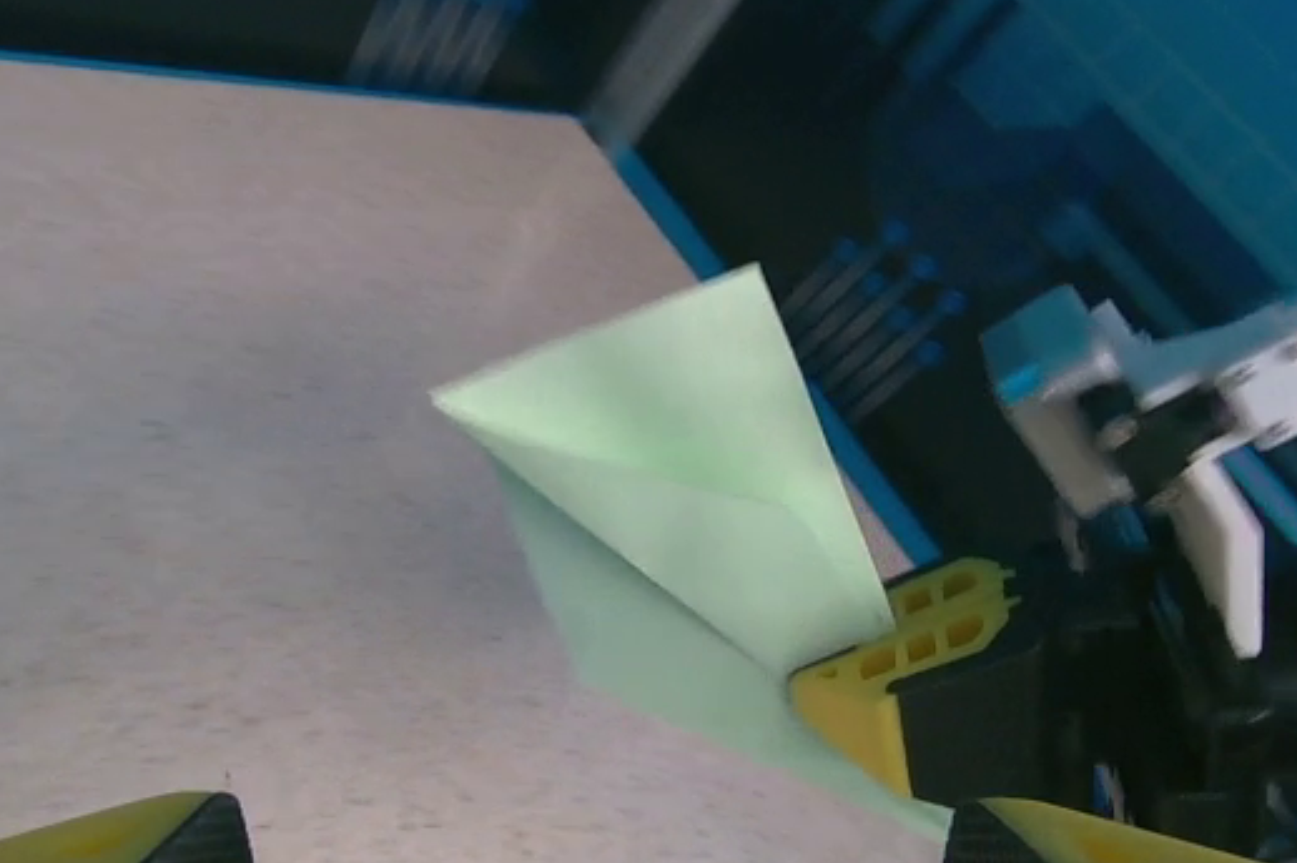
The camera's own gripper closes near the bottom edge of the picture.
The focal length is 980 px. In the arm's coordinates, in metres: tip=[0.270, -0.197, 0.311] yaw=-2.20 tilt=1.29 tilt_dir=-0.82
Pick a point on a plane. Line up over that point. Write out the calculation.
Plane: pixel (683, 487)
Going straight down, the gripper lands: below the picture
Gap right in the picture ≈ 0.067 m
Gap up in the picture ≈ 0.134 m
Picture right, in the arm's axes = (cos(yaw), sin(yaw)) = (cos(-2.20), sin(-2.20)) = (-0.589, -0.808)
Picture up, in the arm's axes = (-sin(yaw), cos(yaw)) = (0.808, -0.589)
Move = gap right · picture right + gap up · picture up = 0.067 · (-0.589, -0.808) + 0.134 · (0.808, -0.589) = (0.069, -0.133) m
Target = tip + move = (0.270, -0.197) + (0.069, -0.133) = (0.339, -0.330) m
Length of the move = √(0.069² + (-0.133)²) = 0.150 m
Lined up already (within 0.02 m)? 0.150 ≥ 0.02, so no
